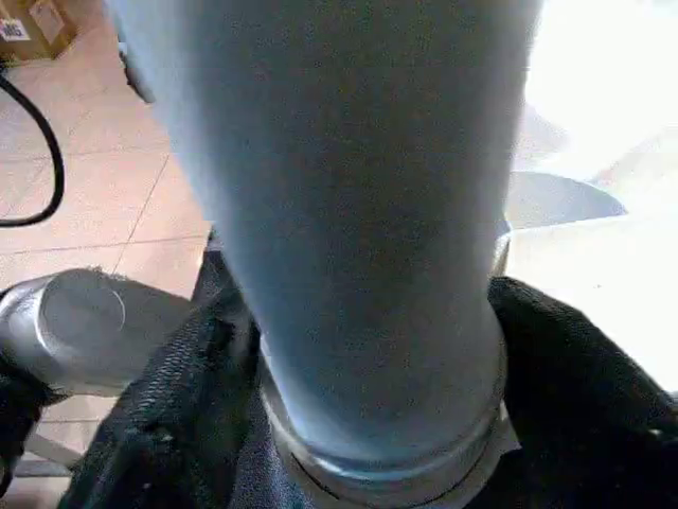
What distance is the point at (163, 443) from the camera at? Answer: Approximately 2.4 in
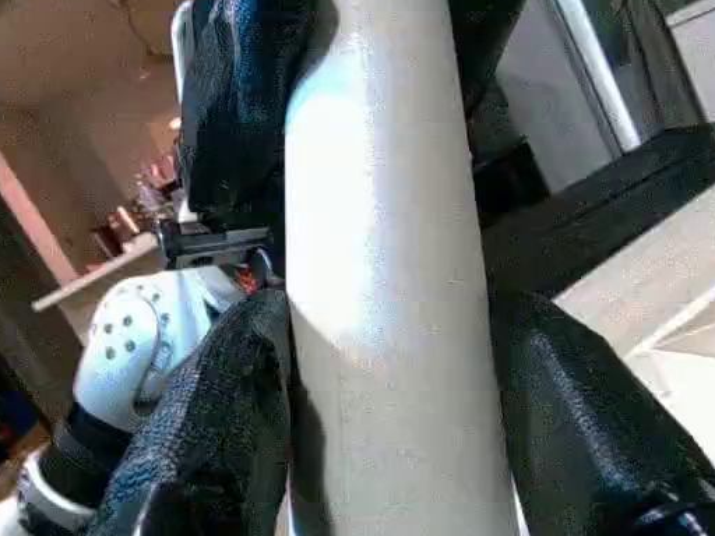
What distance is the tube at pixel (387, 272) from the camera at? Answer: Approximately 3.9 in
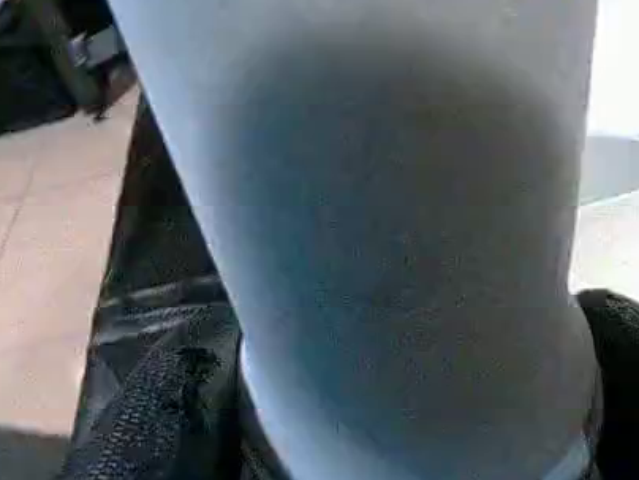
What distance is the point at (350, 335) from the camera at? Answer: Approximately 2.5 in
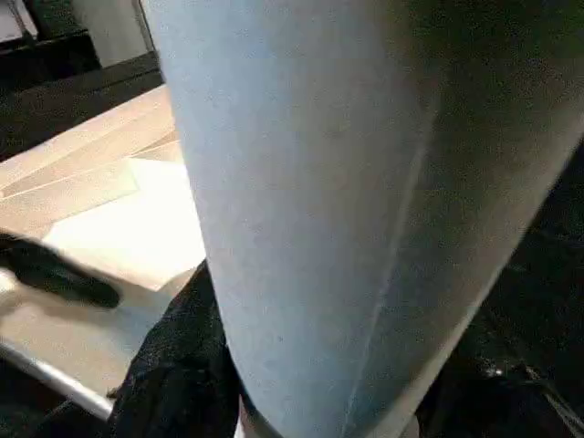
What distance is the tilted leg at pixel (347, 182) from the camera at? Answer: Approximately 1.6 in
